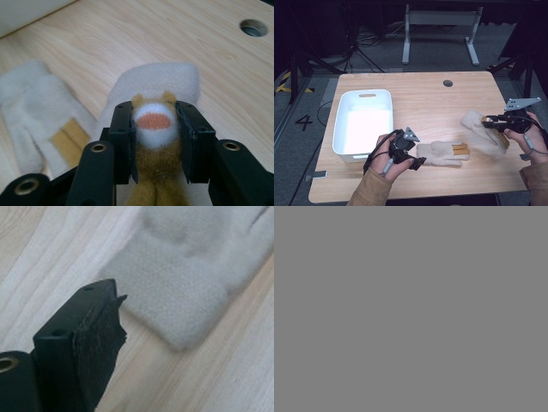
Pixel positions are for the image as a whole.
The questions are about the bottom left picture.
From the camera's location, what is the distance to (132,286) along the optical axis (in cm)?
20.0

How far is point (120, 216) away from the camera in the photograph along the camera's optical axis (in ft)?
0.773

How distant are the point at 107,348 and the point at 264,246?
0.552 feet

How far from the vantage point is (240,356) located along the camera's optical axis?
0.199m

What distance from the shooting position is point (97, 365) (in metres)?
0.088

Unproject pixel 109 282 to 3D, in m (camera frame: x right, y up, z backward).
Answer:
(-0.009, 0.009, -0.105)

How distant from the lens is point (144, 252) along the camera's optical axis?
0.204 metres

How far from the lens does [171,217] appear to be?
0.665 ft

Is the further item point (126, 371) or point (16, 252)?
point (16, 252)

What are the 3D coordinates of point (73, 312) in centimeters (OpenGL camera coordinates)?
(-1.6, -0.1, -8.7)

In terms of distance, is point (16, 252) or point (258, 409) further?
point (16, 252)

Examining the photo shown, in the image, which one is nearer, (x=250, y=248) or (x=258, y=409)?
(x=258, y=409)

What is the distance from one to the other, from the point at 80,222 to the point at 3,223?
0.173 feet

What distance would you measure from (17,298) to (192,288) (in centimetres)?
11.4

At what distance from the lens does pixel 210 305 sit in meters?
0.197

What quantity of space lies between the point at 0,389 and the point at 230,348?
0.160m

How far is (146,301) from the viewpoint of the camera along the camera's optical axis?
197 mm
